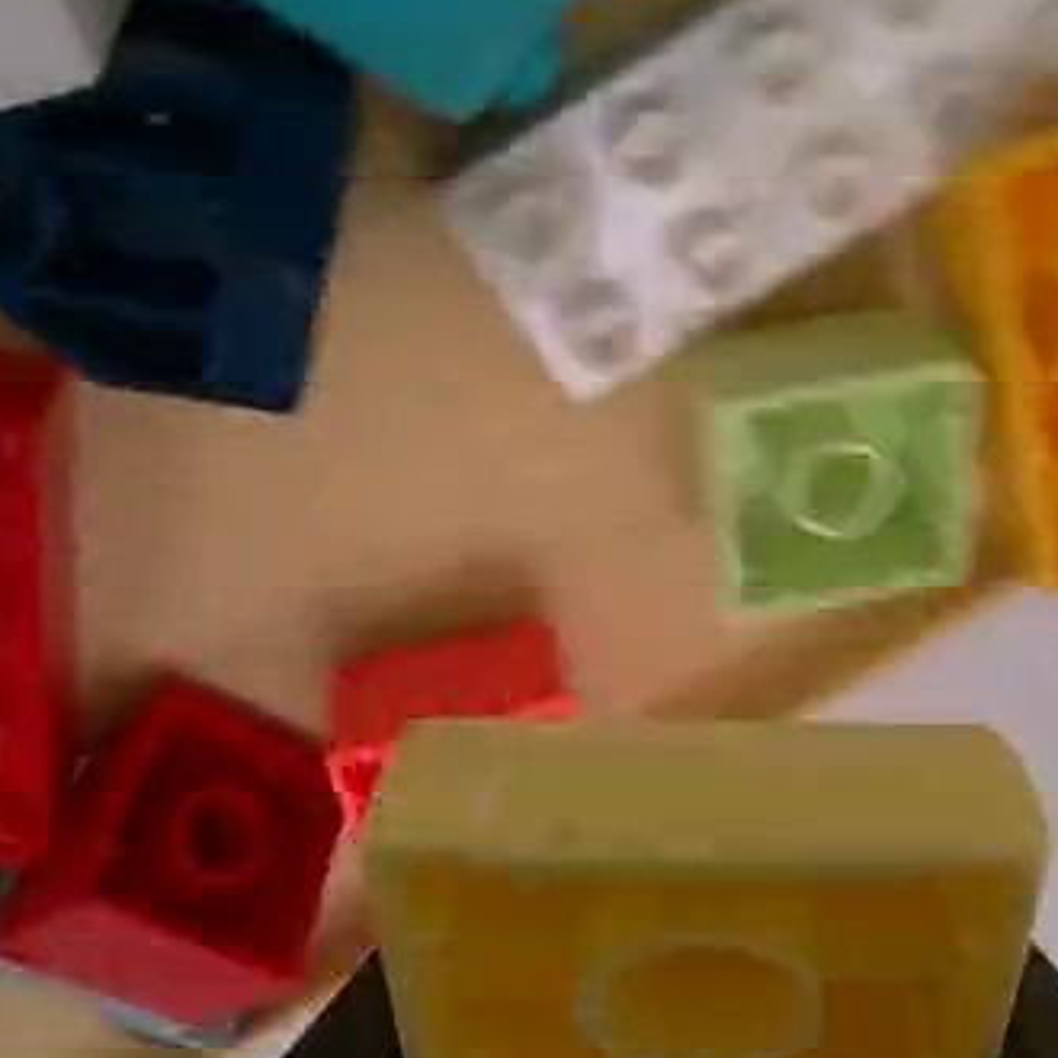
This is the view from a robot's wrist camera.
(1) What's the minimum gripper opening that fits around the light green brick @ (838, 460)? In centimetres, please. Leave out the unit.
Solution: 3.5
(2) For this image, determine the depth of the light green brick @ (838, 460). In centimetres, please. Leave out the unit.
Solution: 15.9
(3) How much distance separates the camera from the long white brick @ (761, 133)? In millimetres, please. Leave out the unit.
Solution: 146
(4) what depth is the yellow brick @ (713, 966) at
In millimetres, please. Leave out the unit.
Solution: 66
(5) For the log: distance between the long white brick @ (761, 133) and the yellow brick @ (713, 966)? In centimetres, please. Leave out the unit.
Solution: 10.5
